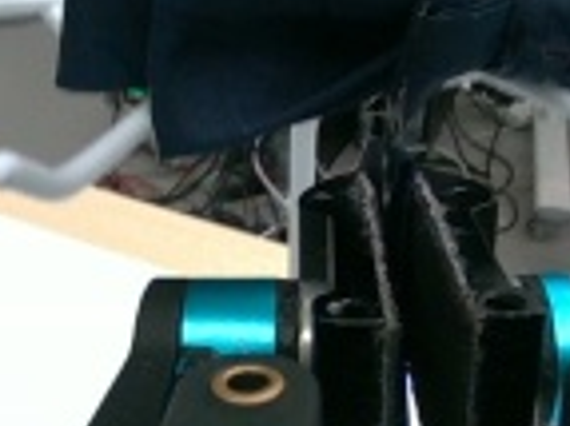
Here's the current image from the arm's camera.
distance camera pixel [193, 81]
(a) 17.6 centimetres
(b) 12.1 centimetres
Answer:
(b) 12.1 centimetres
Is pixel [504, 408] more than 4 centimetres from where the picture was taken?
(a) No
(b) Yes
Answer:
(b) Yes
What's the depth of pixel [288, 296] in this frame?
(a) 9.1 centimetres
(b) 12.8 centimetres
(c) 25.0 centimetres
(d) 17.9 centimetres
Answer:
(a) 9.1 centimetres
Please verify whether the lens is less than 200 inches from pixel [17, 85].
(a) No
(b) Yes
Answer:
(b) Yes
